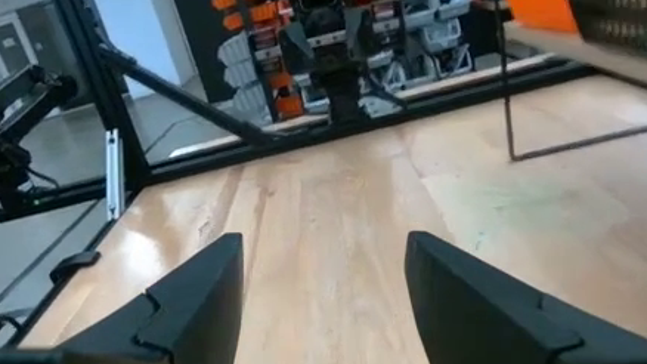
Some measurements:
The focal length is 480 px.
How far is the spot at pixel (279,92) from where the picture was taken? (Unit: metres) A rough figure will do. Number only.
2.9
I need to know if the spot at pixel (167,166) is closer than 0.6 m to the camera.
No
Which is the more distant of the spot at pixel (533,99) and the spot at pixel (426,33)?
spot at pixel (426,33)
